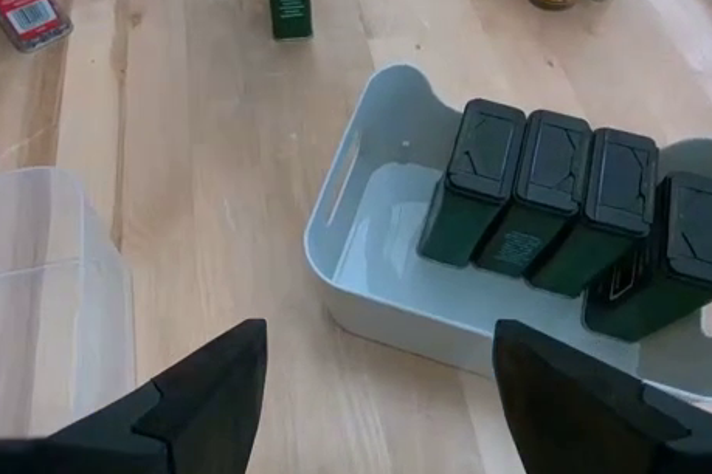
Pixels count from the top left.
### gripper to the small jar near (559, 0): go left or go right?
right

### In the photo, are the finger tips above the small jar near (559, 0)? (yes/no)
no

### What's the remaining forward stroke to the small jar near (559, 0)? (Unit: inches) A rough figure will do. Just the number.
14

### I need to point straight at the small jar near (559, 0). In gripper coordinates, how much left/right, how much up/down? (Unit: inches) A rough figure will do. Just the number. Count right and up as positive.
(7, 4)

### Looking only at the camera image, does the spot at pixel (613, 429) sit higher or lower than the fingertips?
lower

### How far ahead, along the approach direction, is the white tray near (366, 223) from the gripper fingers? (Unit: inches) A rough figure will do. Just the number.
8

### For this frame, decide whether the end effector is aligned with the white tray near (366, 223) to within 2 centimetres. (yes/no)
no

